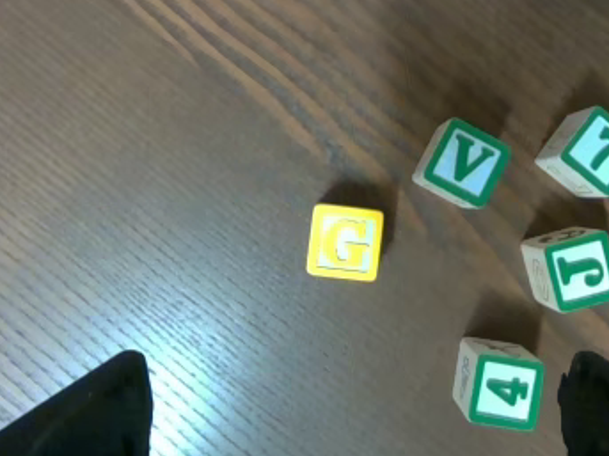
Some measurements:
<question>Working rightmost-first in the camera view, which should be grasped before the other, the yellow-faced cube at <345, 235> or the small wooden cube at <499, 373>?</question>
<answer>The small wooden cube.</answer>
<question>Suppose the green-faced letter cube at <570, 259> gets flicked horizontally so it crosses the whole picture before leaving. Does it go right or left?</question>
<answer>Left.</answer>
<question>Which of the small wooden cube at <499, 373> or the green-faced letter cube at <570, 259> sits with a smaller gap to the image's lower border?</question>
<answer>The small wooden cube.</answer>
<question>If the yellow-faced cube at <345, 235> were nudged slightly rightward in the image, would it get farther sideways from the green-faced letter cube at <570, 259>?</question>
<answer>No.</answer>
